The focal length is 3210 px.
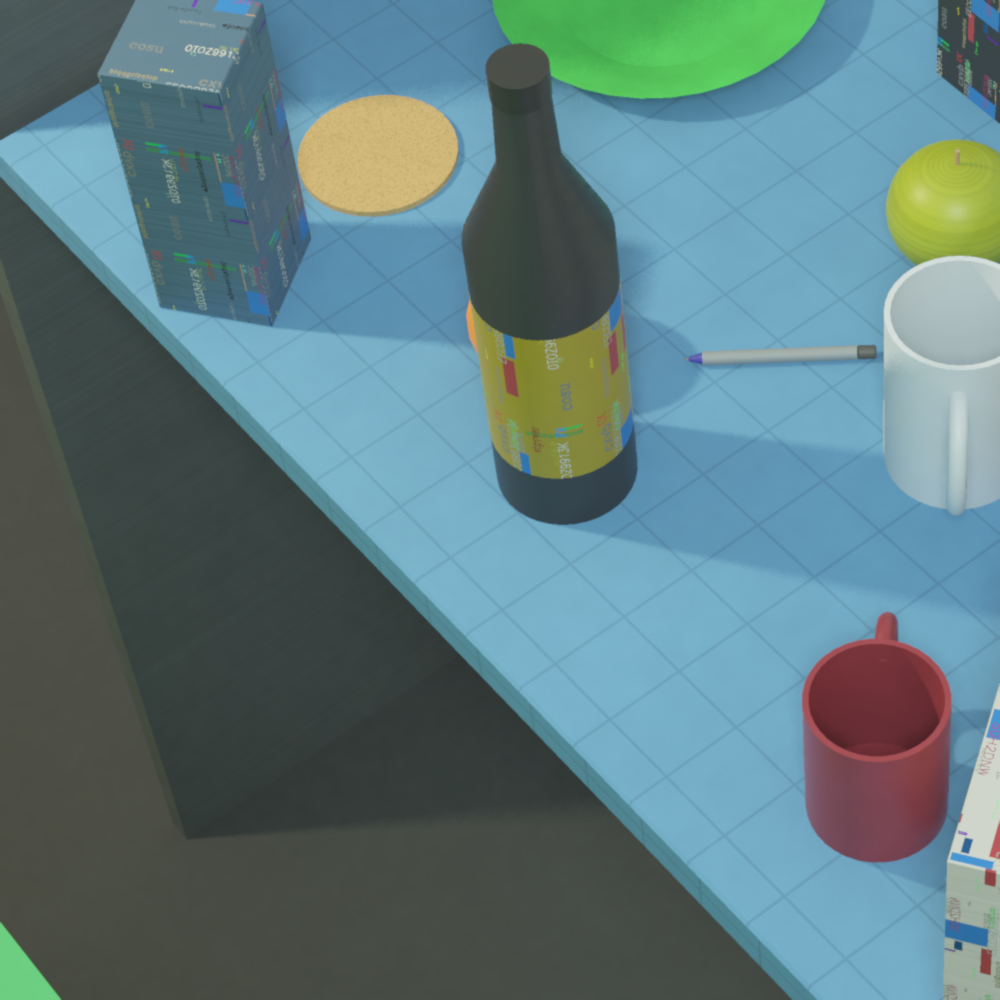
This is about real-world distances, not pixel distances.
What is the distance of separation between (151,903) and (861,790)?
1112 mm

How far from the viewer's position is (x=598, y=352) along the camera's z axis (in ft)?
5.261

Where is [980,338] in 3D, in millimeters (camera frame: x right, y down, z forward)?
(251, -84, 1681)

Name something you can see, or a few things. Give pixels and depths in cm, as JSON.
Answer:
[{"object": "mug", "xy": [877, 719], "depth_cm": 157.7}, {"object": "coaster", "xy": [378, 155], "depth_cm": 187.4}]

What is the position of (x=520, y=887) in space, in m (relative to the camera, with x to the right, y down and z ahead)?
(0.016, 0.300, 2.490)

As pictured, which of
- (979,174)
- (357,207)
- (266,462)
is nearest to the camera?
(979,174)

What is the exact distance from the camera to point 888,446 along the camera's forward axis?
168.4cm

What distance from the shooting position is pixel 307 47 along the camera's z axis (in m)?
1.940

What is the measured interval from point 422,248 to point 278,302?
0.090m

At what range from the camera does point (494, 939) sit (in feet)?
8.083

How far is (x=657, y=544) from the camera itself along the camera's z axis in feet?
5.533

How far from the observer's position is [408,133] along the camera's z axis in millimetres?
1882

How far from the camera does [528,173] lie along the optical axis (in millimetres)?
1521

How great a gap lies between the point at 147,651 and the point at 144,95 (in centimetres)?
75.6

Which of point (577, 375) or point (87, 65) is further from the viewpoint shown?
point (87, 65)

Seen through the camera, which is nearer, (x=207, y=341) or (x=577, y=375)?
(x=577, y=375)

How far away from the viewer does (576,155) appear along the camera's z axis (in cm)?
186.4

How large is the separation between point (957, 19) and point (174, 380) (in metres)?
0.631
